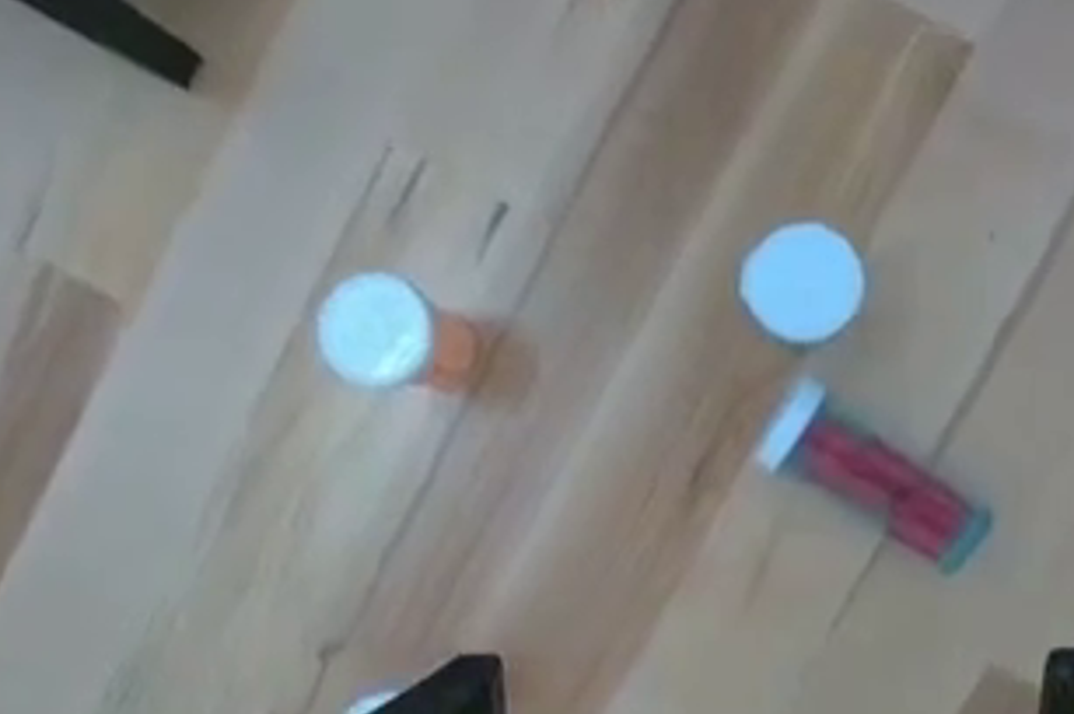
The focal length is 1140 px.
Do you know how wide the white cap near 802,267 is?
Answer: 0.026 m
